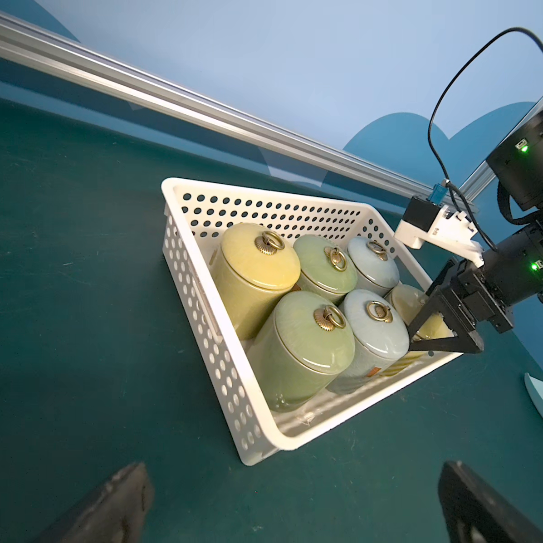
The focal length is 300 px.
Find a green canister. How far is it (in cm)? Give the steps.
Pixel: (302, 350)
Opposite edges: (268, 317), (327, 384)
Span in pixels = √((327 − 268)² + (384 − 317)²) = 89 px
Real span ≈ 6.9 cm
Depth = focal length × real span / span in pixels = 300 × 6.9 / 89 = 23.3 cm
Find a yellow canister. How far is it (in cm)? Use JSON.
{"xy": [253, 261], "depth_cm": 25.9}
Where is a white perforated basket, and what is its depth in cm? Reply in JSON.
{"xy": [205, 207], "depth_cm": 32.4}
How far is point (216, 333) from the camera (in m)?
0.24
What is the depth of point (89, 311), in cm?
25.9
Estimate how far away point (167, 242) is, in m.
0.31
